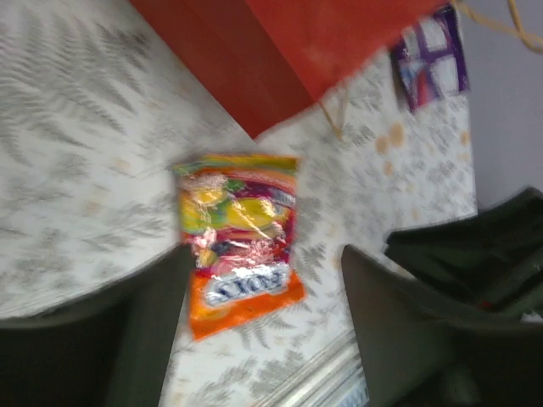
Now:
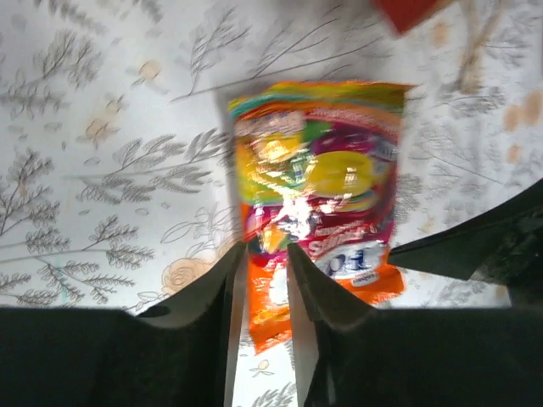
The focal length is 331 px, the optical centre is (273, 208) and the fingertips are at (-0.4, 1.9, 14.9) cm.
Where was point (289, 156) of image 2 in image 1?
[216, 201]
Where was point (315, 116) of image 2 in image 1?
[232, 176]
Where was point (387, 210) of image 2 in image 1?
[288, 238]
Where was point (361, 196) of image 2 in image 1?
[268, 229]
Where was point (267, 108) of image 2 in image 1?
[199, 171]
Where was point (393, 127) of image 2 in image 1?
[288, 183]
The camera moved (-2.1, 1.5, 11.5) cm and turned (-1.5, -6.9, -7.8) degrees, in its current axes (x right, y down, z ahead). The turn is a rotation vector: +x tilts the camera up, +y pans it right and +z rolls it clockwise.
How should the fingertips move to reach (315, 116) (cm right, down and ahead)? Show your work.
In image 1: (232, 176)
Lens distortion: small
Without the rotation = (232, 176) rotated by (1.5, 6.9, 7.8) degrees = (277, 165)
Parallax in y = 165 - 116 = 49 px
Pixels from centre = 165 - 208 = -43 px
Depth = (focal length * move down - pixels from centre * move ahead) / parallax = (331 * 1.5 - (-43) * 11.5) / 49 = (496.5 - (-494.5)) / 49 = 991 / 49 = 20.2 cm
Right of the camera = (x - centre x) * depth / focal length = (315 - 273) * 20.2 / 331 = 2.6 cm
Down from the camera = (y - centre y) * depth / focal length = (116 - 208) * 20.2 / 331 = -5.6 cm
Offset = (right, down, depth) - fingertips = (2.6, -5.6, 20.2) - (-0.4, 1.9, 14.9) = (3.0, -7.5, 5.3) cm
Between the fingers? no
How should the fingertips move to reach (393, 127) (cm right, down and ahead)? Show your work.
In image 1: (288, 183)
Lens distortion: small
Without the rotation = (288, 183) rotated by (1.5, 6.9, 7.8) degrees = (332, 179)
Parallax in x = 332 - 393 = -61 px
Pixels from centre = 332 - 273 = 59 px
Depth = (focal length * move right - pixels from centre * move ahead) / parallax = (331 * (-2.1) - 59 * 11.5) / (-61) = (-695.1 - 678.5) / (-61) = -1373.6 / (-61) = 22.5 cm
Right of the camera = (x - centre x) * depth / focal length = (393 - 273) * 22.5 / 331 = 8.2 cm
Down from the camera = (y - centre y) * depth / focal length = (127 - 208) * 22.5 / 331 = -5.5 cm
Offset = (right, down, depth) - fingertips = (8.2, -5.5, 22.5) - (-0.4, 1.9, 14.9) = (8.6, -7.4, 7.6) cm
Between the fingers? no
